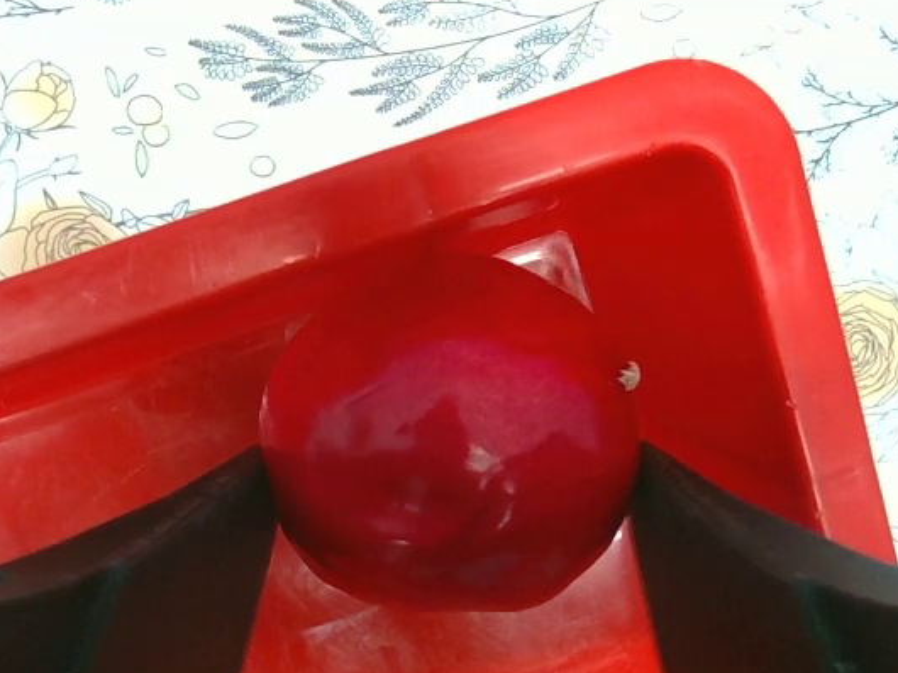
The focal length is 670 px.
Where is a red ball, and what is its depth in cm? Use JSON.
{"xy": [449, 436], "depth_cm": 10.5}
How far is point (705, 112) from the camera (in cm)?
10.3
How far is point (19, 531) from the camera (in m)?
0.18
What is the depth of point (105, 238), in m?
0.17
